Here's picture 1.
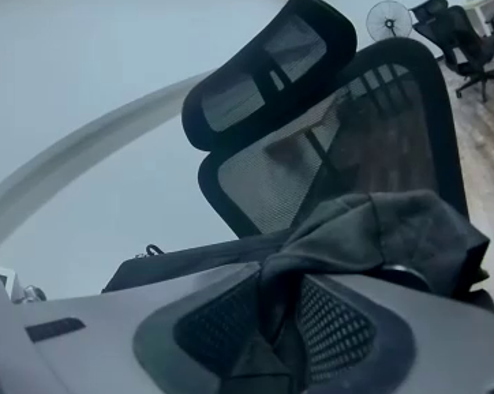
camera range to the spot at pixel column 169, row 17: 46.0 inches
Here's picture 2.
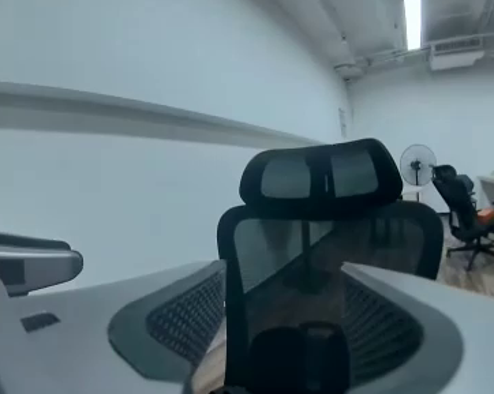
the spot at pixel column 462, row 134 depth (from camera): 88.7 inches
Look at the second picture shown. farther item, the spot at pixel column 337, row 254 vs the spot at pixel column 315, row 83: the spot at pixel column 315, row 83
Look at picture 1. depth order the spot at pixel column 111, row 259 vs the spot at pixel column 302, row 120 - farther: the spot at pixel column 111, row 259
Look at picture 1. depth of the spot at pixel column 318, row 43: 9.3 inches
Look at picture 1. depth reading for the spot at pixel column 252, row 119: 14.3 inches
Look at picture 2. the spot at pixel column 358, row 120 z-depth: 136.8 inches
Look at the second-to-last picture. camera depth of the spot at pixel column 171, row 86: 45.0 inches
